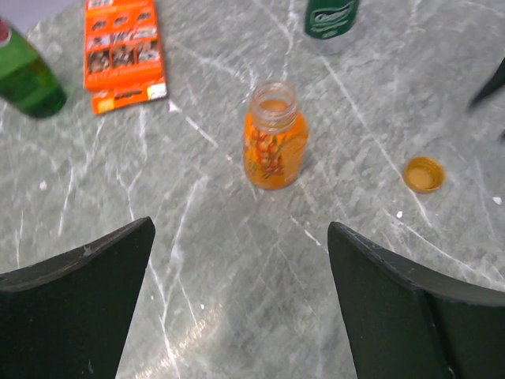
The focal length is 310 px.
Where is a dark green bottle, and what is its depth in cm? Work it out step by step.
Pixel: (331, 17)
Endpoints: (304, 19), (354, 19)
Apparent size = 354 - 304 = 50 px
True size ~ 6.4 cm
Distance = focal length * true size / apparent size = 310 * 6.4 / 50 = 39.7 cm
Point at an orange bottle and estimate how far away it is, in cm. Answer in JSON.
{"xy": [274, 150], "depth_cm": 27.2}
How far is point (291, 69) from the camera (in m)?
0.414
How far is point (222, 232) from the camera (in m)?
0.322
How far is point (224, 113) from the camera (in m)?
0.387
